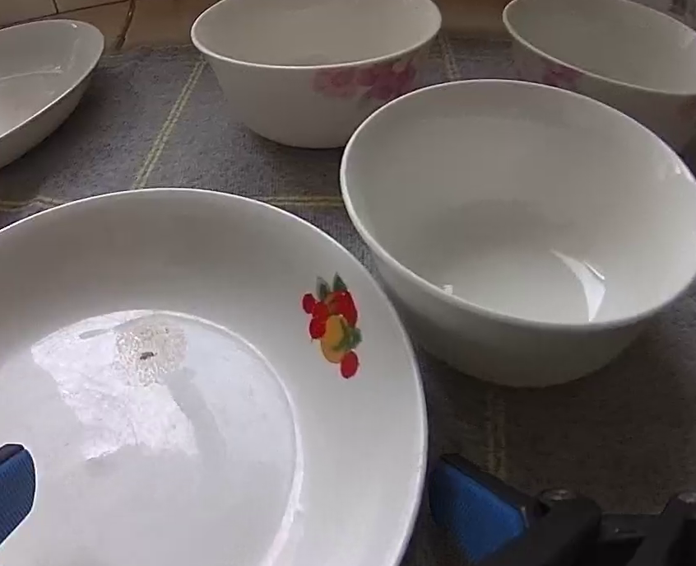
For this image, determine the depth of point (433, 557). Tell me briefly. About 14.8 cm from the camera.
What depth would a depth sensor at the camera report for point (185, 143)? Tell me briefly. Maybe 28.6 cm.
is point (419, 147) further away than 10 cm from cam Yes
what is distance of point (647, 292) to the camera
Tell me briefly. Its depth is about 17.1 cm.
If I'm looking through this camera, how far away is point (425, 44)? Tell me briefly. I'd say 23.3 cm.
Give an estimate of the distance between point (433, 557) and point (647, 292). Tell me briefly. Roughly 9.9 cm in a straight line.
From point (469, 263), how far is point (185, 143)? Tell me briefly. Approximately 15.5 cm.
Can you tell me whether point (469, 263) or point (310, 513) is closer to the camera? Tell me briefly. Pretty sure it's point (310, 513).
